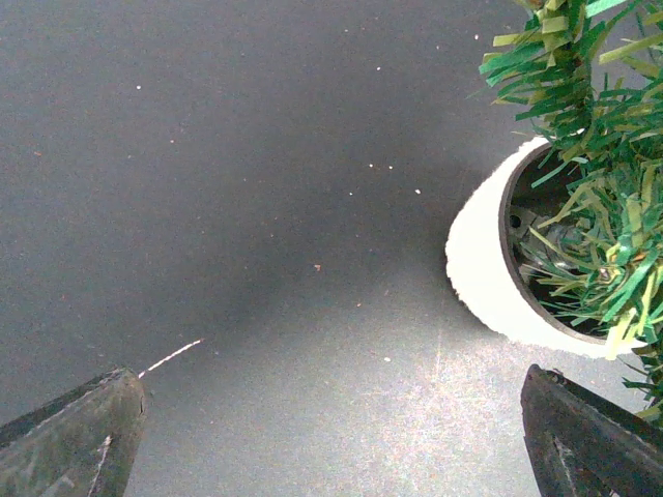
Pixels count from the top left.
Quick one: lateral offset from the jaws to the pot at (487, 259)?
(A) 6.9 centimetres left
(B) 6.9 centimetres right

(B) 6.9 centimetres right

